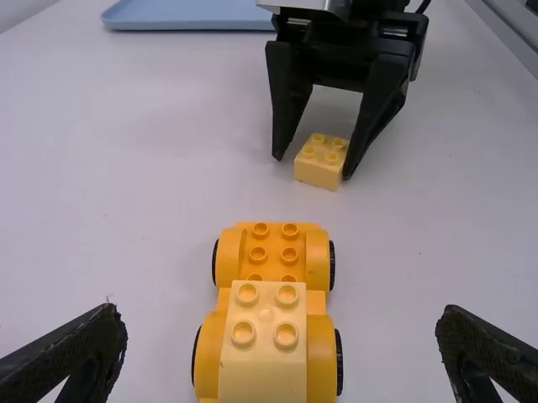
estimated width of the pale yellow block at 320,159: 3 centimeters
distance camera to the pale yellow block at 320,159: 22 centimeters
